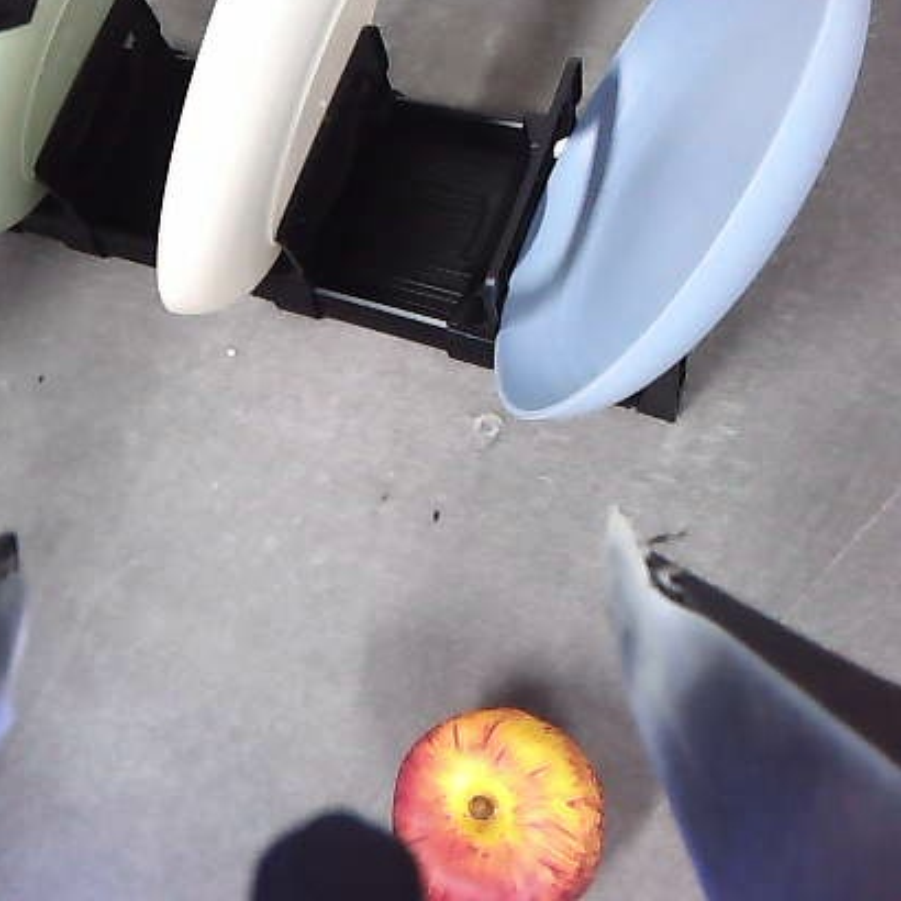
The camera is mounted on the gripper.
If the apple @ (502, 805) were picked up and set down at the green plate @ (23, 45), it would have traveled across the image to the left.
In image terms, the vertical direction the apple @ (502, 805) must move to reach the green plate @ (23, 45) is up.
